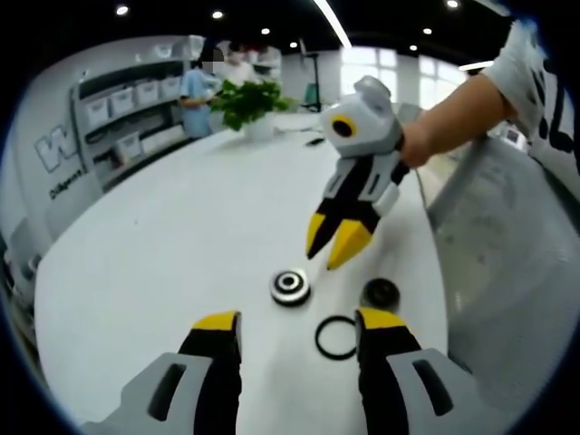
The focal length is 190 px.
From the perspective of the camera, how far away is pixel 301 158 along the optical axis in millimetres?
546

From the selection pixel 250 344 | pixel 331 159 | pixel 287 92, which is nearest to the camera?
pixel 250 344

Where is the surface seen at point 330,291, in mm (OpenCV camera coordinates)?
(38, 74, 197)

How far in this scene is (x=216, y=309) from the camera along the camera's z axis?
18.4cm

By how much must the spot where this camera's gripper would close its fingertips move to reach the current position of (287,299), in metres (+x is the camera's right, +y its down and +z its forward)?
(-0.011, 0.015, 0.060)

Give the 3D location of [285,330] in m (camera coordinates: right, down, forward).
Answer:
(-0.010, 0.103, 0.165)

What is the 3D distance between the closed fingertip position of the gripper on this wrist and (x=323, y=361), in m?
0.070

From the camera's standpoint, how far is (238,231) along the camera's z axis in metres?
0.292

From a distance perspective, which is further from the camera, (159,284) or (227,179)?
(227,179)

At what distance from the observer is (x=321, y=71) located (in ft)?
10.936

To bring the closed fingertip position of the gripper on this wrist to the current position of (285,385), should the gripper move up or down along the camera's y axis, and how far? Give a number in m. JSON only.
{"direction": "down", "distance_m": 0.079}

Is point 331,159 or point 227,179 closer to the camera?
point 227,179

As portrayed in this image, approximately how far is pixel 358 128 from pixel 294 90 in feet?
15.165

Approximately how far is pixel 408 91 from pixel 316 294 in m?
4.716

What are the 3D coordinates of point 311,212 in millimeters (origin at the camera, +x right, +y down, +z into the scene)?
(26, -17, 318)

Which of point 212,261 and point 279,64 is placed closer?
point 212,261

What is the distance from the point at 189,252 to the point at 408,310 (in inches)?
11.76

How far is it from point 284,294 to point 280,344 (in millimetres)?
51

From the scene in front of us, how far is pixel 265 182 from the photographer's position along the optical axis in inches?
16.82

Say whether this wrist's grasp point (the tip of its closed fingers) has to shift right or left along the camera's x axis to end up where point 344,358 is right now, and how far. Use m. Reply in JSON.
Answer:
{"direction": "right", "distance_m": 0.040}

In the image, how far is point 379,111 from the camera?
0.155 metres

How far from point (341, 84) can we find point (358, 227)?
14.939 feet

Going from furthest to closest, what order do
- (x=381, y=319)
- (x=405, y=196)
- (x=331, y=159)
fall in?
1. (x=331, y=159)
2. (x=405, y=196)
3. (x=381, y=319)

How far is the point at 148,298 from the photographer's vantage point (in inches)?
7.40

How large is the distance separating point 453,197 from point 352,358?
0.999 feet

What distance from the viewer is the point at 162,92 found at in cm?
137.1

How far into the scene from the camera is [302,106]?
1851 millimetres
